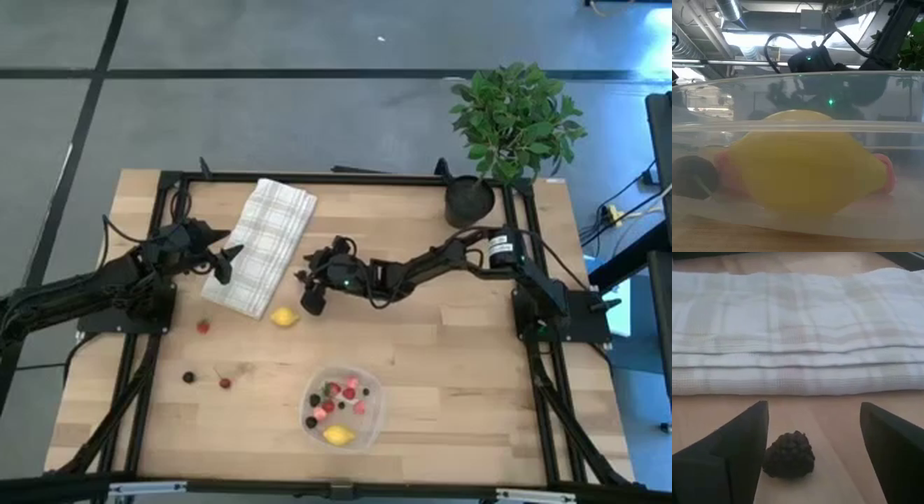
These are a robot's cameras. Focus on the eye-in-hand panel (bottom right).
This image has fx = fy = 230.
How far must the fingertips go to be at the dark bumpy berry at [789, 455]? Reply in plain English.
The dark bumpy berry at [789, 455] is located 0.02 meters from the end effector's fingertips.
